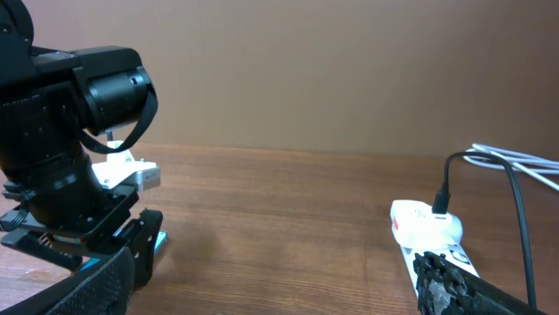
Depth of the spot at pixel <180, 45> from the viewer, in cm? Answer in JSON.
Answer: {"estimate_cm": 57.8}
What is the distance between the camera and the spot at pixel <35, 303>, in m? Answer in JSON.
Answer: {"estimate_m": 0.060}
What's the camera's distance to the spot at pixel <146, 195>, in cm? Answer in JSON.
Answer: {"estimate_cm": 47.5}
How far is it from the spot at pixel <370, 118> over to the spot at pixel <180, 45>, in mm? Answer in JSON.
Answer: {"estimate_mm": 405}
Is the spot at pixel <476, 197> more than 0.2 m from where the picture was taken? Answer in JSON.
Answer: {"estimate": true}
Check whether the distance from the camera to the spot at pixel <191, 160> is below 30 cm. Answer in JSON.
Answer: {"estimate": false}
